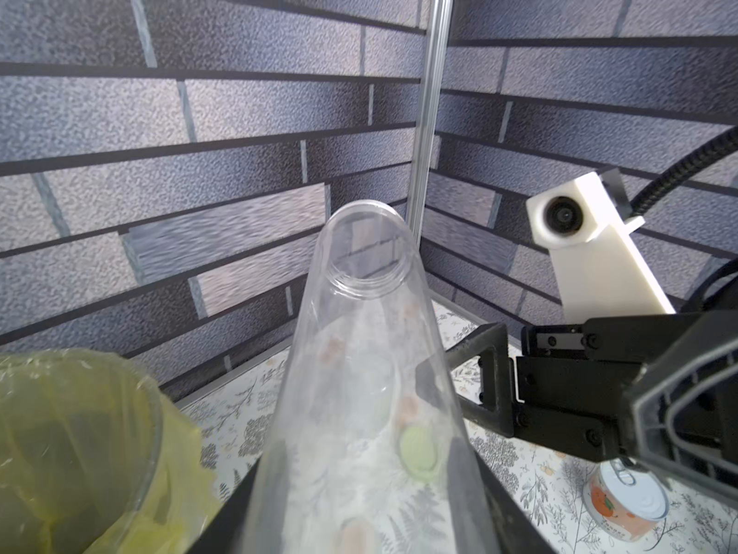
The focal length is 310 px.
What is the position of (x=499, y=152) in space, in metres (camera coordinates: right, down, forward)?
(0.278, -0.249, 0.669)

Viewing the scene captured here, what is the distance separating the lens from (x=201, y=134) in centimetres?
43.7

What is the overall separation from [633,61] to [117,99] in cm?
72.2

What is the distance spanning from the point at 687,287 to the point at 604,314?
53.1 cm

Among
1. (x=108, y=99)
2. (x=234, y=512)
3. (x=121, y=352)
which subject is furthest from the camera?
(x=121, y=352)

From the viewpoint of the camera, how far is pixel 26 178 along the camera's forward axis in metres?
0.33

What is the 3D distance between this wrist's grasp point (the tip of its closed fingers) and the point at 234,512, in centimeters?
4.0

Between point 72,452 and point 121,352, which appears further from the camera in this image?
point 121,352

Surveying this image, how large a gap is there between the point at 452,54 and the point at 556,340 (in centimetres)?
68.0

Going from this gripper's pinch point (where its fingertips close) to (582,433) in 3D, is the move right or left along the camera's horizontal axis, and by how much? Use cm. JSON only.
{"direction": "right", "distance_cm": 11.6}

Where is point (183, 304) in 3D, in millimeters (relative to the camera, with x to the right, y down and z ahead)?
(-307, 42, 510)

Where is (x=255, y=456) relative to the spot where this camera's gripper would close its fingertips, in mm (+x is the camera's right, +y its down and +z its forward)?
(-172, 206, 376)

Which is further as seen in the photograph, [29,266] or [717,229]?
[717,229]

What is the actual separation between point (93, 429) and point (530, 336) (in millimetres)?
381

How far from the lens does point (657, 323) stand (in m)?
0.15

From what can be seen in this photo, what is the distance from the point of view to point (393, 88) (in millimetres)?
665

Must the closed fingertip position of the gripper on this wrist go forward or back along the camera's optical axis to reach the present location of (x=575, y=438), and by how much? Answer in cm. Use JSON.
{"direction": "forward", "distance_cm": 7.7}

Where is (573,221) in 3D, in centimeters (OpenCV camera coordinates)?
(11.3, -2.9, 17.3)

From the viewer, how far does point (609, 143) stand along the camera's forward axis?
0.54 m

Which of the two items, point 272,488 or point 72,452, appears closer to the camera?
point 272,488

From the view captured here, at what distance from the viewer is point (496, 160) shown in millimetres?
680

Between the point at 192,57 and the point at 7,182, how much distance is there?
24.3 cm

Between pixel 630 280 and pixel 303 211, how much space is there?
543mm

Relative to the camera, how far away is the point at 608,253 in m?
0.17

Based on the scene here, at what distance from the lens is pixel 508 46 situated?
59.4 centimetres

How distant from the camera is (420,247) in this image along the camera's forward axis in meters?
0.92

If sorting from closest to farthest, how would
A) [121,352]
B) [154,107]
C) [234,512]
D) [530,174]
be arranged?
[234,512]
[154,107]
[121,352]
[530,174]
